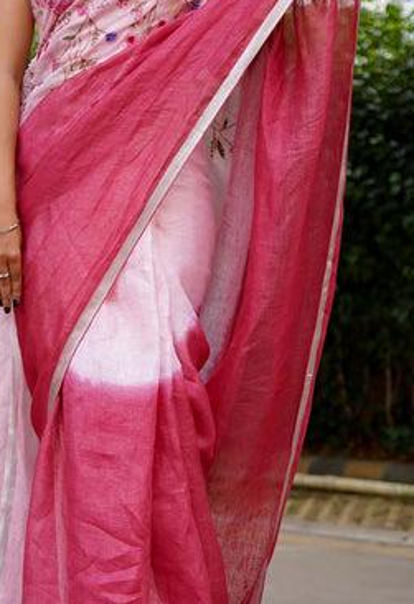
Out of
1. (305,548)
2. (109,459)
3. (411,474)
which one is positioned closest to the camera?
(109,459)

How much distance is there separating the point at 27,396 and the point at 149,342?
0.33 m

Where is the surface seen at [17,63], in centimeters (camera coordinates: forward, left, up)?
(343, 39, 48)

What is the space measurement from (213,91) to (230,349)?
0.50m

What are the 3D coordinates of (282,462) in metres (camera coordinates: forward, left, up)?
(3.38, -0.15, -0.32)

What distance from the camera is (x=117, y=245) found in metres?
3.16

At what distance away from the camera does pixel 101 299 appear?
10.4ft

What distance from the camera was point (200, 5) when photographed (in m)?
3.38

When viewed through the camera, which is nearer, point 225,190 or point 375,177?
point 225,190

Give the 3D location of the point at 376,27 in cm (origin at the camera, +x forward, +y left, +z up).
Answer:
(939, -94, 152)

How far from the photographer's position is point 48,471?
313 centimetres

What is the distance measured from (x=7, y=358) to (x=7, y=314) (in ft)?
0.29

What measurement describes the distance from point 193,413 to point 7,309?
45cm

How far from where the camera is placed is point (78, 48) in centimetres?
332

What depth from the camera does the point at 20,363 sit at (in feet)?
10.9

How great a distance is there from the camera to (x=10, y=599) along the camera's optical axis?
3321 millimetres

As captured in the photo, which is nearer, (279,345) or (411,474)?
(279,345)

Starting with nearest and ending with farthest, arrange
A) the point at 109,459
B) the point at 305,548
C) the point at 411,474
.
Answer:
1. the point at 109,459
2. the point at 305,548
3. the point at 411,474

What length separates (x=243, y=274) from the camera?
3387 millimetres

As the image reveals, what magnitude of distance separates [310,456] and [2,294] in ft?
20.1

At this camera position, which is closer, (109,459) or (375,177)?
(109,459)

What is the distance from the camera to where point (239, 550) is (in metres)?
3.36

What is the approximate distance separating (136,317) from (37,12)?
0.69 m
